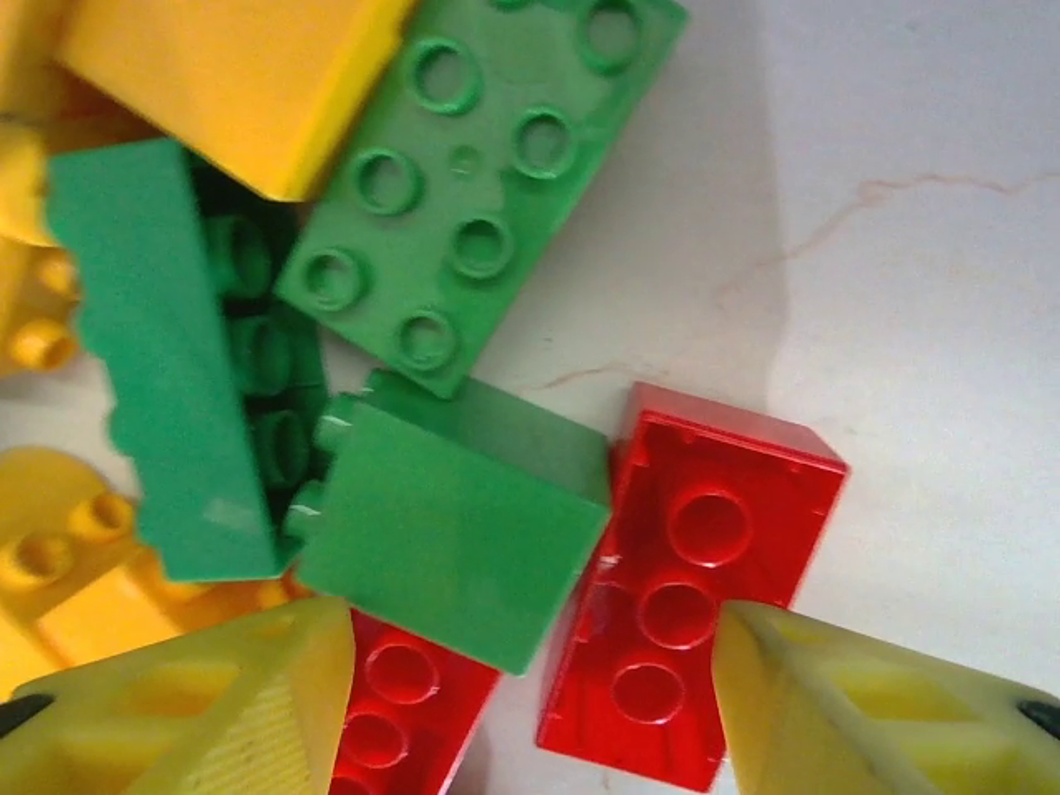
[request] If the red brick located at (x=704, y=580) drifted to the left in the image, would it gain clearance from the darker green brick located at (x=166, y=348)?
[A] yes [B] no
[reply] B
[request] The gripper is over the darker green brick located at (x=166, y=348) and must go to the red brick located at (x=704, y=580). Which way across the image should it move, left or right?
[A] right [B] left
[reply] A
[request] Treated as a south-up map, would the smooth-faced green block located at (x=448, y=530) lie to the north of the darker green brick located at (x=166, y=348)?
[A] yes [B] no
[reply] A
